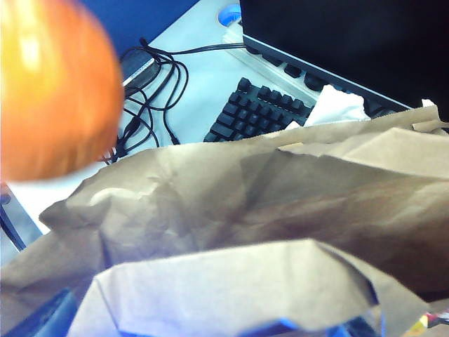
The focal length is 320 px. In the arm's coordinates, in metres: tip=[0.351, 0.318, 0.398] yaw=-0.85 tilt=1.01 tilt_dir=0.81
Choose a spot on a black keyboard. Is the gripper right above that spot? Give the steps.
Black keyboard: at (255, 110)
Spot straight below the gripper: (198, 291)
Offset right in the picture ~ -0.001 m
Offset up in the picture ~ 0.294 m
Picture right, in the arm's axes = (cos(yaw), sin(yaw)) = (cos(-0.85), sin(-0.85)) = (0.660, -0.751)
Picture up, in the arm's axes = (-sin(yaw), cos(yaw)) = (0.751, 0.660)
Move = offset right * picture right + offset up * picture up = -0.001 * (0.660, -0.751) + 0.294 * (0.751, 0.660) = (0.220, 0.195) m
Target = tip + move = (0.351, 0.318) + (0.220, 0.195) = (0.571, 0.513) m
Length of the move = sqrt(0.220**2 + 0.195**2) = 0.294 m
Lined up (within 0.02 m)? 0.294 >= 0.02, so no
